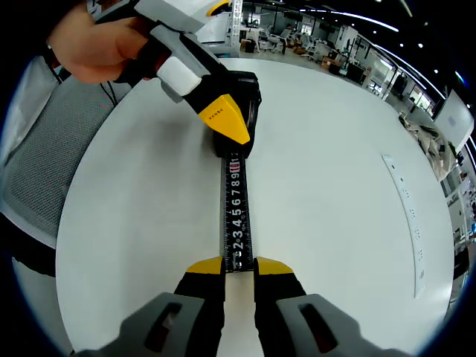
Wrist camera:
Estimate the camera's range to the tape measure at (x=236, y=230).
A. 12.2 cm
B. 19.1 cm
A.
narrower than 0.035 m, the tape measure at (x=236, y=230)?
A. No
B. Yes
B.
